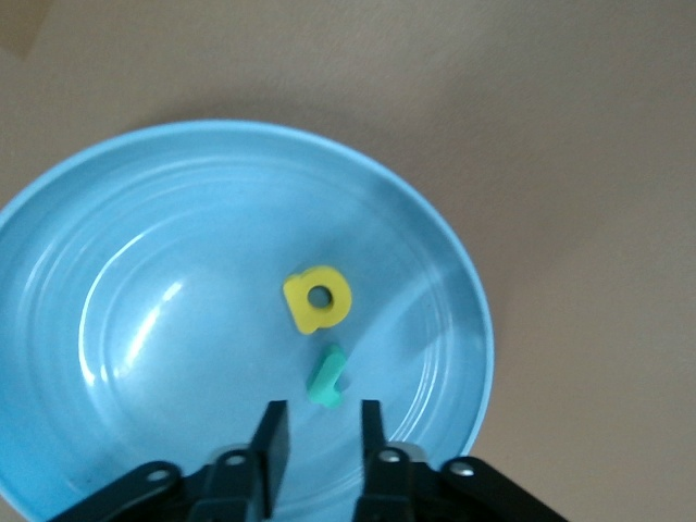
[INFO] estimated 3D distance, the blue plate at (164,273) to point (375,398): 10.4cm
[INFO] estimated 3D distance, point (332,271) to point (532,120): 10.0cm
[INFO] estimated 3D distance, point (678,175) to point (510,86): 8.7cm
